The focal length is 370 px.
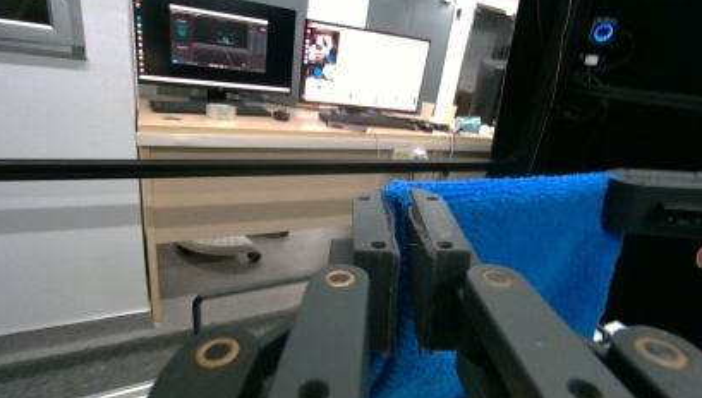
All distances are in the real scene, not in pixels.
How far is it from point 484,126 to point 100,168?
5.871ft

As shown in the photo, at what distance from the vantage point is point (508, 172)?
149.1 cm

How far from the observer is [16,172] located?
0.78 m

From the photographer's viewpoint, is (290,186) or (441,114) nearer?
(290,186)

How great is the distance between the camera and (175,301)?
58.74 inches

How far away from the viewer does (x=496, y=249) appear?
143 mm

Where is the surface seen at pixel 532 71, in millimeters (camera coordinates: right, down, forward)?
(679, -477, 1373)

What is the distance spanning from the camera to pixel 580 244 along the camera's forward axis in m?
0.17

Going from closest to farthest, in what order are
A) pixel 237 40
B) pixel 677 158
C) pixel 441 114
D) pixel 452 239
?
pixel 452 239
pixel 677 158
pixel 237 40
pixel 441 114

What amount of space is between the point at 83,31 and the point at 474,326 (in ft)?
4.00

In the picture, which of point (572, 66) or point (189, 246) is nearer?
point (572, 66)

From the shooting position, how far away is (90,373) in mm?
1138

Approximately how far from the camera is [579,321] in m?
0.18

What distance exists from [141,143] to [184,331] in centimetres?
68.8

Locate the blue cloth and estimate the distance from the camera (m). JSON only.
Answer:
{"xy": [514, 242], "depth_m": 0.149}

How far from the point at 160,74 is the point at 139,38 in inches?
5.33

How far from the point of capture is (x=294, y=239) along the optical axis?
2108 millimetres

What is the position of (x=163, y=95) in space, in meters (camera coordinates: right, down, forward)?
(-0.755, -0.420, 1.508)
